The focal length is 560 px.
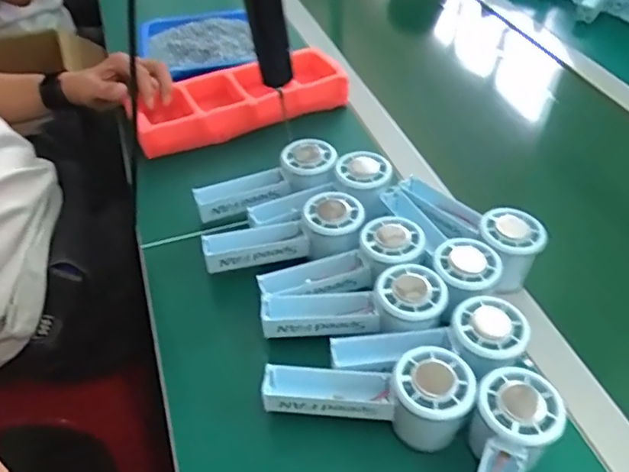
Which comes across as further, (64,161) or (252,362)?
(64,161)

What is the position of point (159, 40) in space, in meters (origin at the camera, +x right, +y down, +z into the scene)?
(-0.242, -0.305, 0.874)

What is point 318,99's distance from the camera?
72.4 centimetres

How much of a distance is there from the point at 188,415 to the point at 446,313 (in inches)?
10.39

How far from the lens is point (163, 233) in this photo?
0.598m

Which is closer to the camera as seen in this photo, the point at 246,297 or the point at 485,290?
the point at 485,290

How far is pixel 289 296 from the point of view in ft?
1.613

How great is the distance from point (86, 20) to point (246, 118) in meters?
1.049

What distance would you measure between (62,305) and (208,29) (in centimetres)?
47.5

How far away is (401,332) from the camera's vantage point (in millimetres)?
449

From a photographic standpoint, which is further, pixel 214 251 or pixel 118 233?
pixel 118 233

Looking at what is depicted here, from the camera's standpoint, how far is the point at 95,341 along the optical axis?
69.7 cm

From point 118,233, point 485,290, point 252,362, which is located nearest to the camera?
point 485,290

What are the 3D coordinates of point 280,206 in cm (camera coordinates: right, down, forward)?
(-3.4, -3.0, 56.5)

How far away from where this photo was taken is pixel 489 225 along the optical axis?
0.515 metres

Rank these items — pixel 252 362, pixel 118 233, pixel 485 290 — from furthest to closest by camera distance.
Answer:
pixel 118 233, pixel 252 362, pixel 485 290

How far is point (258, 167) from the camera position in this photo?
0.611 m

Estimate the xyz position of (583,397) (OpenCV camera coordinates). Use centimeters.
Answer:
(21.8, 13.1, 45.5)

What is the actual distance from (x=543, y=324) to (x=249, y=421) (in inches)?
11.08

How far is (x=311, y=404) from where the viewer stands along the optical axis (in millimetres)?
419

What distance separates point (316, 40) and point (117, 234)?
508mm

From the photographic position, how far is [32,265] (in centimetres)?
64.5

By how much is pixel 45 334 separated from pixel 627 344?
94.2 centimetres
